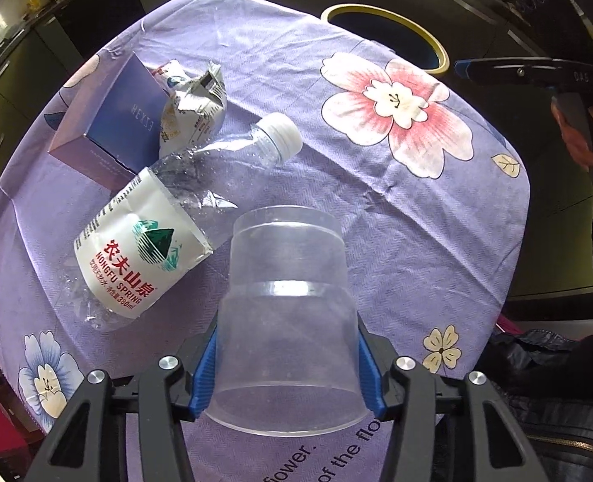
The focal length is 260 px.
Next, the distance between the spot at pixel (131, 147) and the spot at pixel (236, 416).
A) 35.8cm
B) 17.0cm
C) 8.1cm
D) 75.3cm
B) 17.0cm
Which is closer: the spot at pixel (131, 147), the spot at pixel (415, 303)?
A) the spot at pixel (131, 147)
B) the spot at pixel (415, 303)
A) the spot at pixel (131, 147)
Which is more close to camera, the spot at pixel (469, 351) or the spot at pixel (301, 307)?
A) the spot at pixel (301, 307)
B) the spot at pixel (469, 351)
A) the spot at pixel (301, 307)
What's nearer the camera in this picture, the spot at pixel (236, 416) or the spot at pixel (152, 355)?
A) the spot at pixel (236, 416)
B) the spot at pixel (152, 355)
A) the spot at pixel (236, 416)
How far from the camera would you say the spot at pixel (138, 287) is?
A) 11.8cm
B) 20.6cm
A) 11.8cm
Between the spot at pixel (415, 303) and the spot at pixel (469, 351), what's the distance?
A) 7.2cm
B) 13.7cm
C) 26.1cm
A) 7.2cm
